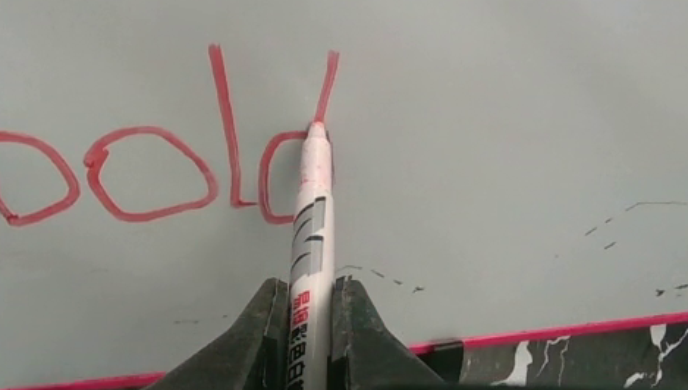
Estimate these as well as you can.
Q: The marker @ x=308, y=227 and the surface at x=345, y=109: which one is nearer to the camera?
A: The marker @ x=308, y=227
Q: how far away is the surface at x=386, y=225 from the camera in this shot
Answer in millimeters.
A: Approx. 213 millimeters
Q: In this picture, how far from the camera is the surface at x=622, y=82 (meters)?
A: Approx. 0.188 meters
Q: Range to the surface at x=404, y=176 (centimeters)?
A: Approx. 20.0 centimeters
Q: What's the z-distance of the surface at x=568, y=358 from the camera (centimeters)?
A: Approx. 30.1 centimeters
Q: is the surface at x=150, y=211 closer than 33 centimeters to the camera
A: Yes
